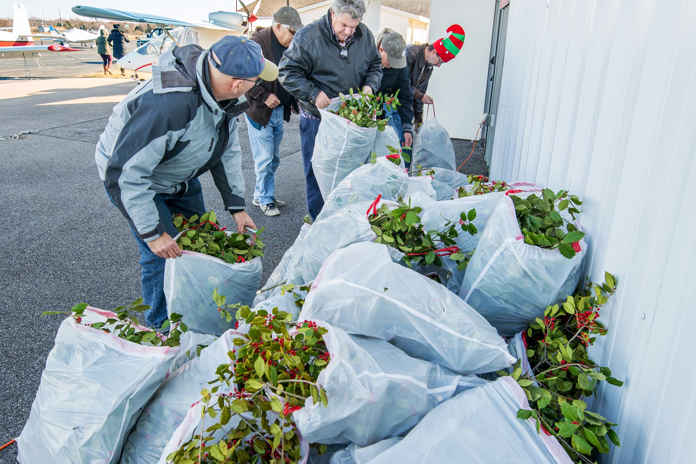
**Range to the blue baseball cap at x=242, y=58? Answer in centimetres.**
199 centimetres

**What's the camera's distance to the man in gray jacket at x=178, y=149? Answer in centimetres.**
209 centimetres

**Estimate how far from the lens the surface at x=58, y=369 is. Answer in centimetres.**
162 centimetres

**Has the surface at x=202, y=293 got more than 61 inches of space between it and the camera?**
yes

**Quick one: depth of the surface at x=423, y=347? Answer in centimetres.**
154 centimetres

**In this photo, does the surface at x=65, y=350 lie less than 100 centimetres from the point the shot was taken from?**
no

